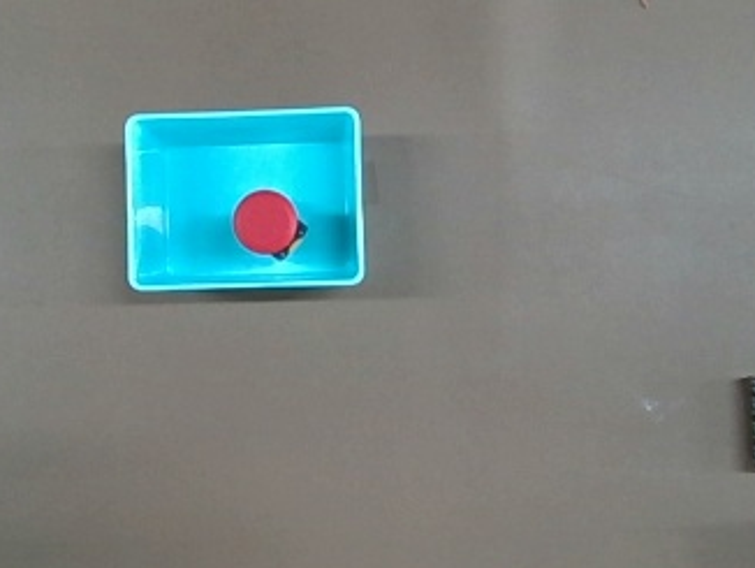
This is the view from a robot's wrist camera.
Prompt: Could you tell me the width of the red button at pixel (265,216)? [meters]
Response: 0.037 m.

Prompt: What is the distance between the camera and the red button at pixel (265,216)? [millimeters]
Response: 535 mm.

